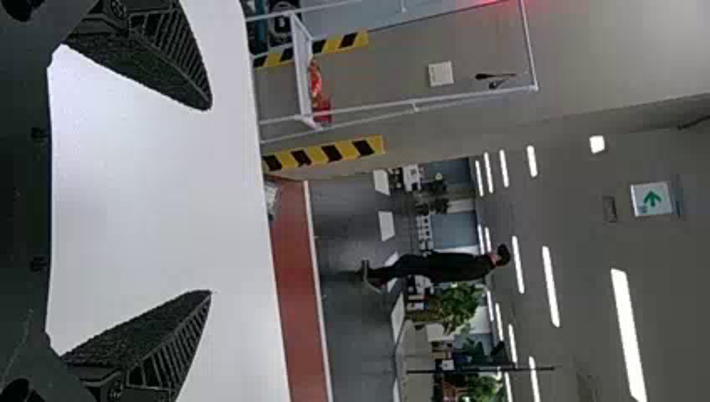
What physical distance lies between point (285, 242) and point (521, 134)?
66.23 inches

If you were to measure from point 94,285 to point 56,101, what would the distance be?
13.0 centimetres

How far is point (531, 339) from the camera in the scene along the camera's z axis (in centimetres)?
725.3

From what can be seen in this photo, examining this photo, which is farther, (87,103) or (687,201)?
(687,201)

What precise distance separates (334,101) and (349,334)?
8.563ft

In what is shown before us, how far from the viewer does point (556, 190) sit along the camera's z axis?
16.395 ft

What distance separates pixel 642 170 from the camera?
289.3 centimetres

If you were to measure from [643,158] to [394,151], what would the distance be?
219.9 centimetres

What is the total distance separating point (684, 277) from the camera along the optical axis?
2.568 metres

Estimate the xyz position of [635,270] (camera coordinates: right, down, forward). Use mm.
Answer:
(2509, 637, 3214)

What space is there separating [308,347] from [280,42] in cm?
214.1

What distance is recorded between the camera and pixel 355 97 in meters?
2.070

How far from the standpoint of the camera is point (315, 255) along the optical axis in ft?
10.264

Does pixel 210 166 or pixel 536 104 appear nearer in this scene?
pixel 210 166

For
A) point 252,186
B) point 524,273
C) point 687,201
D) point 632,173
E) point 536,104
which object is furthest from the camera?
point 524,273

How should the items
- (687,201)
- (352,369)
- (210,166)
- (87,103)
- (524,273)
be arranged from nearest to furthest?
1. (87,103)
2. (210,166)
3. (687,201)
4. (352,369)
5. (524,273)

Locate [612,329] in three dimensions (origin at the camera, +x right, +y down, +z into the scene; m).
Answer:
(2.728, 1.379, 3.812)

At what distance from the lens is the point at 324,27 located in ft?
7.075

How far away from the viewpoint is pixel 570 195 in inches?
177.90

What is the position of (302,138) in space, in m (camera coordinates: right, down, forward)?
(-0.309, -0.358, 2.119)

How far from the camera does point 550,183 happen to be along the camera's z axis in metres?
5.224

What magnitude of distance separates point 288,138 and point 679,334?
3.211 m
